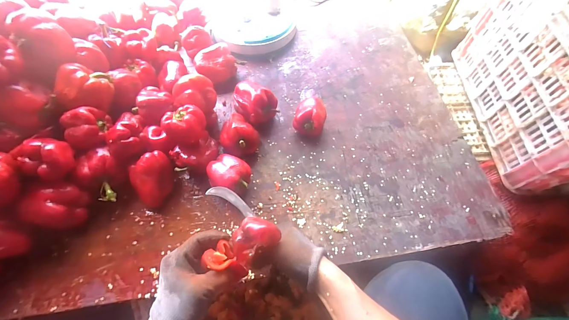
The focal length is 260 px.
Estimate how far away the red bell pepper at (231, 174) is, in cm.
50.2
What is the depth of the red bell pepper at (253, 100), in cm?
58.9
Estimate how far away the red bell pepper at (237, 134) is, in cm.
54.9
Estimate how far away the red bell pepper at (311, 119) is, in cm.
58.4
